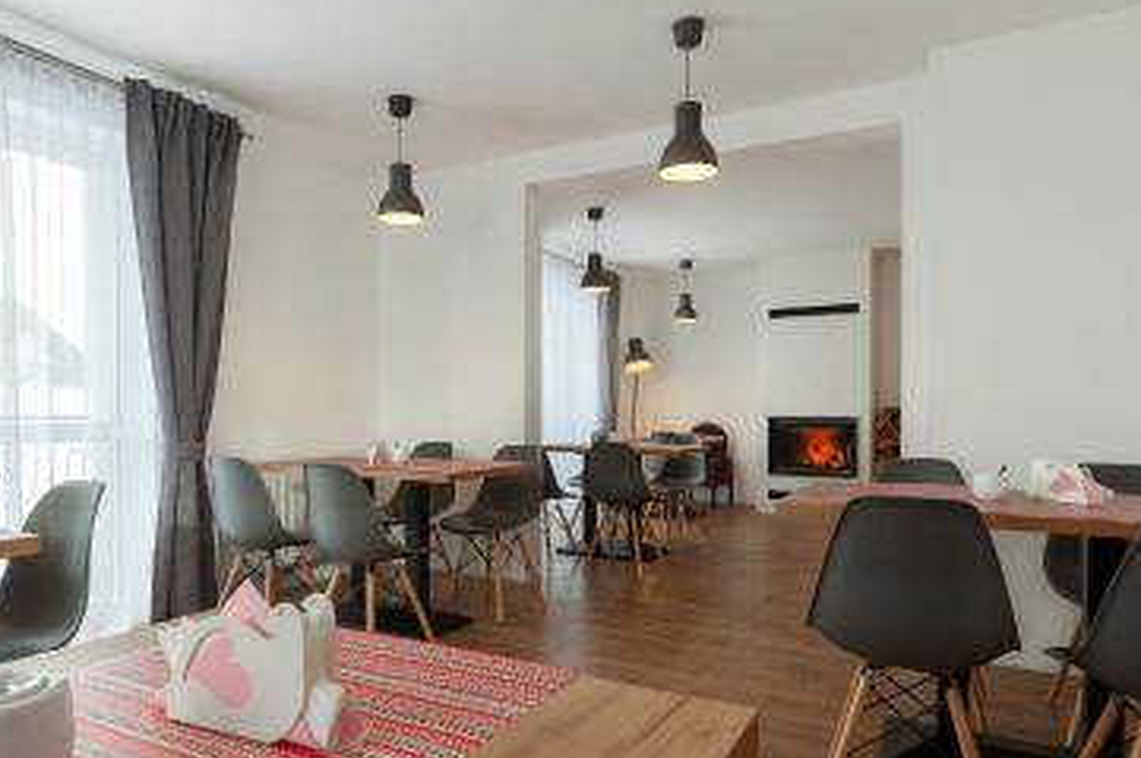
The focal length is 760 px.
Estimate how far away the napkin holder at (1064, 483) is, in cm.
223.5
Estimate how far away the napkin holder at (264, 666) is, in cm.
73.7
